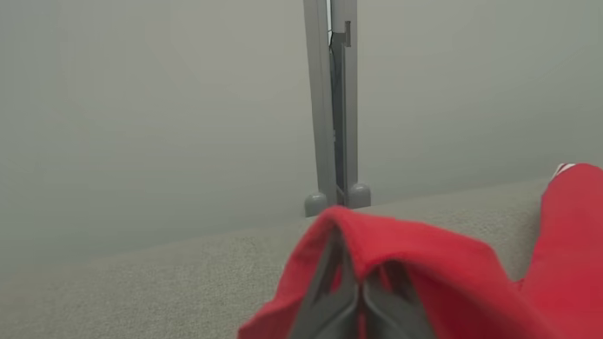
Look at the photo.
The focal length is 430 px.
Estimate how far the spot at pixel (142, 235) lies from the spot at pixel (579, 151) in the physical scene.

Approximately 79 centimetres

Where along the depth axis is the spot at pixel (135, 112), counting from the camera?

Approximately 61 centimetres

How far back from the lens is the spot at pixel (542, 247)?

Approximately 27 centimetres

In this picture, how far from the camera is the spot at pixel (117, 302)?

Approximately 33 centimetres

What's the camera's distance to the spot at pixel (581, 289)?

Approximately 22 centimetres

